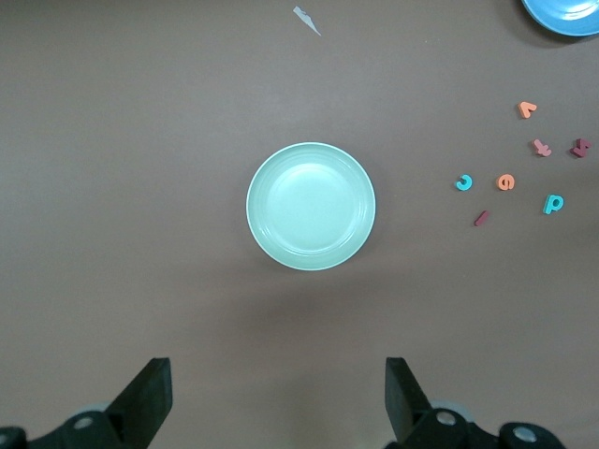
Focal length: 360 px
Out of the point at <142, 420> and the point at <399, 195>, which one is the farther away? The point at <399, 195>.
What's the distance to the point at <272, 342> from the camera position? 61.3 centimetres.
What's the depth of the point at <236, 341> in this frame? 61.2 centimetres.
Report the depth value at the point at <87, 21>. 53.1 centimetres.
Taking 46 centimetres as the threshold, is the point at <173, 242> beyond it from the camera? Yes.
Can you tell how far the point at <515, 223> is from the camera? 58.7 centimetres.
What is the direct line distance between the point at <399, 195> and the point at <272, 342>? 32.1 centimetres.
